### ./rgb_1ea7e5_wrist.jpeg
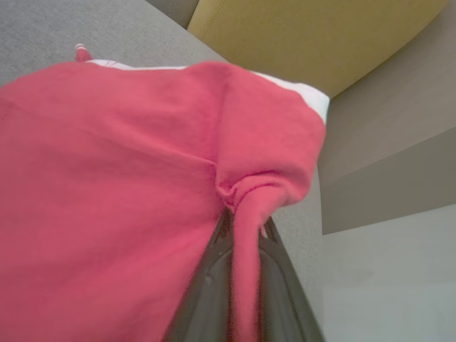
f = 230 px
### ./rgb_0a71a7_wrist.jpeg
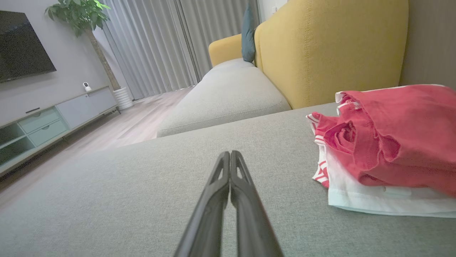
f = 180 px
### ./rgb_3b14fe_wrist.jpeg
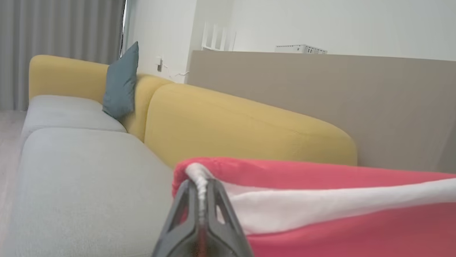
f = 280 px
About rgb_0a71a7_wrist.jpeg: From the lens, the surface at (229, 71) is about 149.6 centimetres away.
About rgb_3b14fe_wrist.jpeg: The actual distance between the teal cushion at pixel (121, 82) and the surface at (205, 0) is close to 75.7 centimetres.
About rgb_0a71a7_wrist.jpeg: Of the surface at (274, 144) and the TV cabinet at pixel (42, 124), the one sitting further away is the TV cabinet at pixel (42, 124).
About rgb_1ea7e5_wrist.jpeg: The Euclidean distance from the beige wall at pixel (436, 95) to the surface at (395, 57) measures 13.5 centimetres.
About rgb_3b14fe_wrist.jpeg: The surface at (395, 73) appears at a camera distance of 84.9 centimetres.
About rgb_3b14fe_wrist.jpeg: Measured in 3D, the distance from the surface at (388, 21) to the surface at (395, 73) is 42.6 centimetres.
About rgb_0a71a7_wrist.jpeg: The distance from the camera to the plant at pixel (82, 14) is 254.6 centimetres.
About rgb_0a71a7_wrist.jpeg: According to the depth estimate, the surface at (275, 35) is 78.5 centimetres from the camera.
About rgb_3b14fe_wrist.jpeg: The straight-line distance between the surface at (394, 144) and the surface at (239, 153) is 43.1 centimetres.
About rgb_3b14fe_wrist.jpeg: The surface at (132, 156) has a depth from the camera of 116.5 centimetres.
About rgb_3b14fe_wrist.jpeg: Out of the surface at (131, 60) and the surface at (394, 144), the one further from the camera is the surface at (131, 60).
